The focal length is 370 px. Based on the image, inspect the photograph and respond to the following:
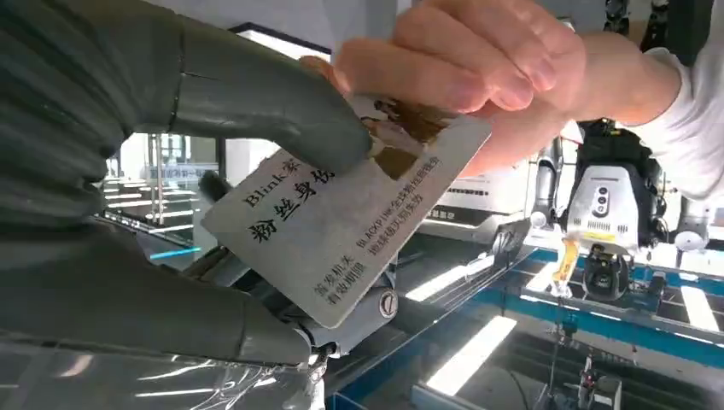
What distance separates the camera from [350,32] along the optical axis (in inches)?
47.09

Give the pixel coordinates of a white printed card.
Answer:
[341, 231]

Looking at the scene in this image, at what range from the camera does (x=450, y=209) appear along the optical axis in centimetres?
803.8
